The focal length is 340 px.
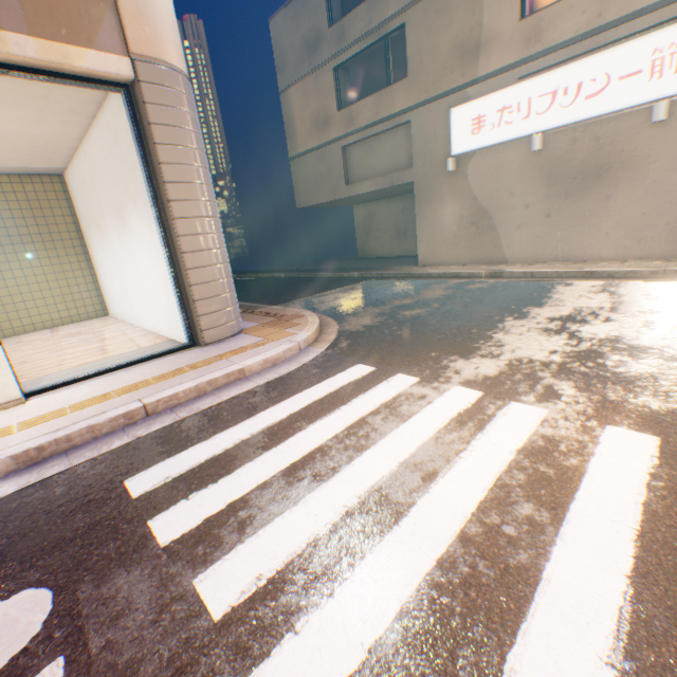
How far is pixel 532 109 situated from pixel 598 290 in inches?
235

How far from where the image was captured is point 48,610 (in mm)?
1988

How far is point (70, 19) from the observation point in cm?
448

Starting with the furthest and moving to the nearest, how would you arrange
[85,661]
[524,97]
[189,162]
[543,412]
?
[524,97], [189,162], [543,412], [85,661]

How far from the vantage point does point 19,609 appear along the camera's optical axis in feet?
6.61

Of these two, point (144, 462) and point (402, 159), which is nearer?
point (144, 462)

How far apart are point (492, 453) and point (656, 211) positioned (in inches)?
395

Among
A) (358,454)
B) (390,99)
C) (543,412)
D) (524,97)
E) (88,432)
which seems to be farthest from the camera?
(390,99)

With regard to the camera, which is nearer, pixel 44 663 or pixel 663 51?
pixel 44 663

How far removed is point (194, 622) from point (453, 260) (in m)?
13.2

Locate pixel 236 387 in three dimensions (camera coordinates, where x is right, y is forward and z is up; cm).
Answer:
(-144, 477, -69)

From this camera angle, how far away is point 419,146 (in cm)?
1270

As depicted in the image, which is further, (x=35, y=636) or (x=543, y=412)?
(x=543, y=412)

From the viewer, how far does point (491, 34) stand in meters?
10.1

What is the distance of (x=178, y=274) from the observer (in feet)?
19.7

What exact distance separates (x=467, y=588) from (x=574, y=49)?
12736mm

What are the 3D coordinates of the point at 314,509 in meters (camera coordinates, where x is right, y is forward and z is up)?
(-0.17, 2.48, -1.25)

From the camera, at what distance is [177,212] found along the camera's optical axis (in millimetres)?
5621

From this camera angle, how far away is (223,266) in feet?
21.1

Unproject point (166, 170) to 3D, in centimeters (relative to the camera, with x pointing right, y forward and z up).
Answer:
(-276, 543, 269)

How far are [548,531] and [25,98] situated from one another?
8851 mm

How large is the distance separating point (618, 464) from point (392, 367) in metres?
2.68

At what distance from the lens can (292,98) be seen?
16547 mm
